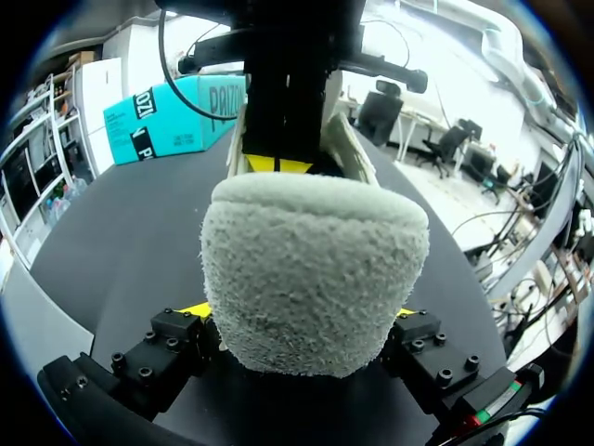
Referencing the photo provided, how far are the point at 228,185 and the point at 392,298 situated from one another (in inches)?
2.26

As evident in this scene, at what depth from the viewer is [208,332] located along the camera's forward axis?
0.078 metres

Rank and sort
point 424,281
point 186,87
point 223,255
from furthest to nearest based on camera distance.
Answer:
point 186,87 > point 424,281 > point 223,255

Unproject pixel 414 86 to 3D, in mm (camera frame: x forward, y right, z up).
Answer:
(71, 63, 77)

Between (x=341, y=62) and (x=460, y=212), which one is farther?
(x=460, y=212)

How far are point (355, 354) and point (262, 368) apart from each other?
0.039m

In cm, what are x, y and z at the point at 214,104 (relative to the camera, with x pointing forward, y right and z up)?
(33.5, -18.1, 27.0)

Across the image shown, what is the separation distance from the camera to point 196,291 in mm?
131

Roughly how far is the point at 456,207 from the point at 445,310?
248.2 cm

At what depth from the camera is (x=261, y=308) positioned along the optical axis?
0.174 feet

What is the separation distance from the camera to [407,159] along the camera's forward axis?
2720mm

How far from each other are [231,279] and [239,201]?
0.072ft

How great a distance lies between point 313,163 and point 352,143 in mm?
26

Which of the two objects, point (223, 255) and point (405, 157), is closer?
point (223, 255)

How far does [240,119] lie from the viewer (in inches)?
4.11

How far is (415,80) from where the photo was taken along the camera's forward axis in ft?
0.219

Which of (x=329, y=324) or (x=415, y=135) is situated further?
(x=415, y=135)

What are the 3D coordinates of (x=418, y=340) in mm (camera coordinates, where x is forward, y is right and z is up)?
(60, 50, -46)

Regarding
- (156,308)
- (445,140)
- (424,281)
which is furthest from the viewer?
(445,140)

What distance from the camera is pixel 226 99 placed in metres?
0.397

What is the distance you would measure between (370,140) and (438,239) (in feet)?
7.188

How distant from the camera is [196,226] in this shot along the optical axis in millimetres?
184

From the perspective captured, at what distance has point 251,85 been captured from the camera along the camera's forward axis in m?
0.085
